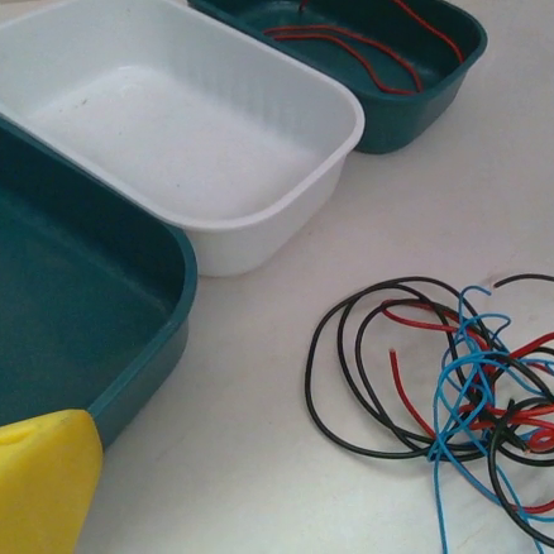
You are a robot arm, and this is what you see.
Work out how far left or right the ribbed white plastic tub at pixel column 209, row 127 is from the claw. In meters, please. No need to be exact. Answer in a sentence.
It's 0.10 m to the left.
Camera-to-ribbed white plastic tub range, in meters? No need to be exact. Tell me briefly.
Close to 0.39 m.
